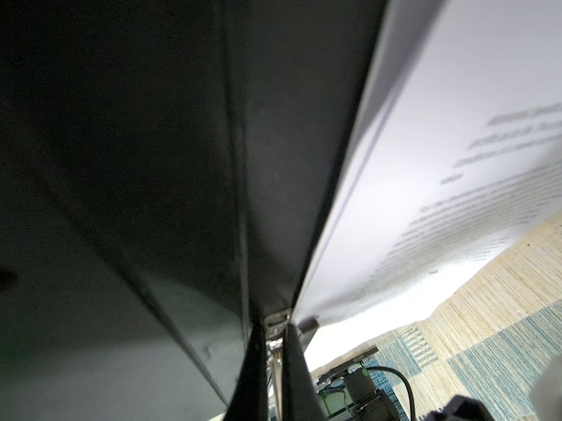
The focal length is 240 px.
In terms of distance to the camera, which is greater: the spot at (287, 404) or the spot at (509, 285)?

The spot at (509, 285).

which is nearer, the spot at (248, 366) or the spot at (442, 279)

The spot at (248, 366).

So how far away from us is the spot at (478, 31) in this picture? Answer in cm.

4.0 centimetres.

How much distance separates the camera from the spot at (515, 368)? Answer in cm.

56.2 centimetres.

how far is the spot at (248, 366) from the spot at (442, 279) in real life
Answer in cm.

17.7 centimetres.

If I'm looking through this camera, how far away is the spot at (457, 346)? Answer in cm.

65.7 centimetres.

